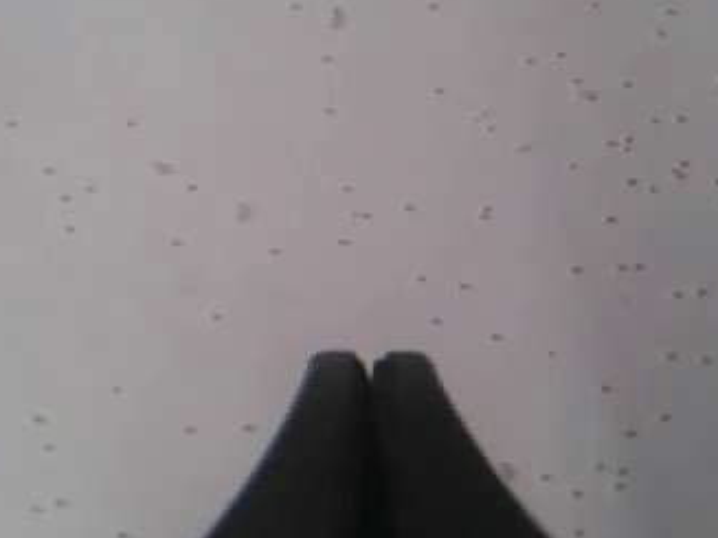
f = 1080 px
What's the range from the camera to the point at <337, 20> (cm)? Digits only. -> 28.9
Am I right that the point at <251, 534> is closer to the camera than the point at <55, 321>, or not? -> yes
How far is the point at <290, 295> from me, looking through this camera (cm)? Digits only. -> 27.7
